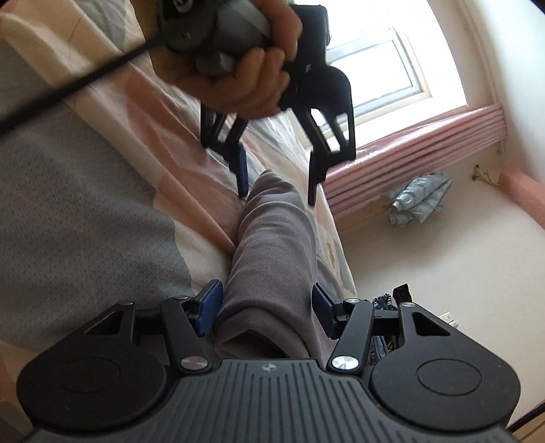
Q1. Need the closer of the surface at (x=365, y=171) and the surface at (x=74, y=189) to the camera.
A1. That would be the surface at (x=74, y=189).

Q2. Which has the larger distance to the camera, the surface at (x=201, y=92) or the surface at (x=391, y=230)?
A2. Probably the surface at (x=391, y=230).

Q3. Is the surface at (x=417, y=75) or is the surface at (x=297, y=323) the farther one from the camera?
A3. the surface at (x=417, y=75)

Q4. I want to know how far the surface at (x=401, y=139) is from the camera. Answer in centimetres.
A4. 186 cm or so.

